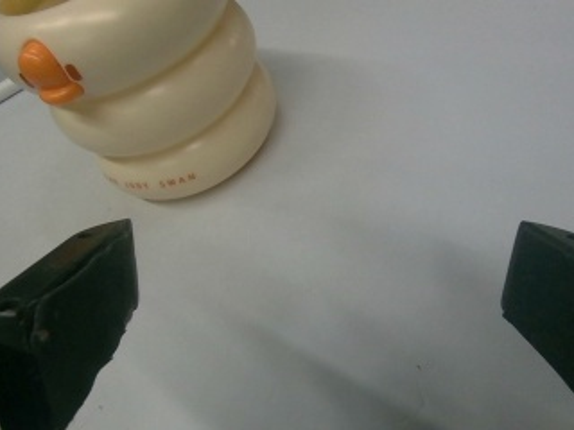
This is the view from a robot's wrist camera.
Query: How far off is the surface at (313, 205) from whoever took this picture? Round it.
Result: approximately 7 in
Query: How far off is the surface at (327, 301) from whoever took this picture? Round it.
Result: approximately 6 in
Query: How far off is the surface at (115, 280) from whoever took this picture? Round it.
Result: approximately 3 in
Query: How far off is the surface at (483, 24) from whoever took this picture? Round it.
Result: approximately 9 in
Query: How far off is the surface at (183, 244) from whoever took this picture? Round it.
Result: approximately 7 in
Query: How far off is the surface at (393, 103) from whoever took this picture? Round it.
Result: approximately 8 in
